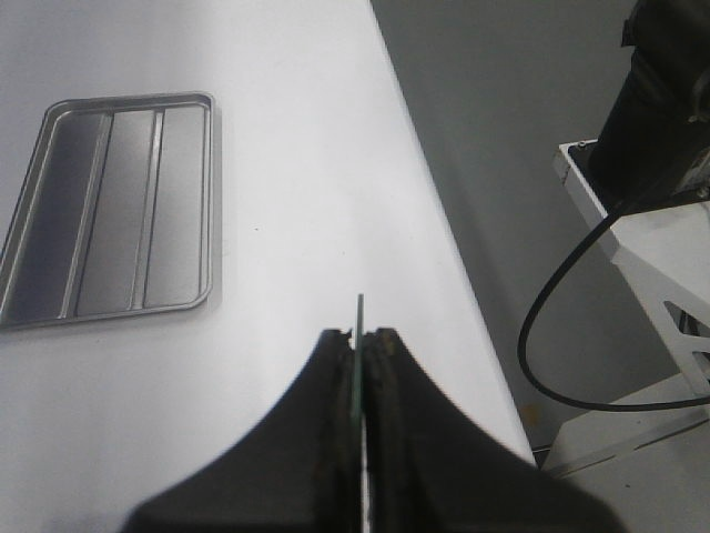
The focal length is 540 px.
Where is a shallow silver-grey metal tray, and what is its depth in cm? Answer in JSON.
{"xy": [109, 239], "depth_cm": 40.5}
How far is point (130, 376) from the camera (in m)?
0.34
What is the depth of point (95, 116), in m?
0.49
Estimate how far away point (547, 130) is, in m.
1.58
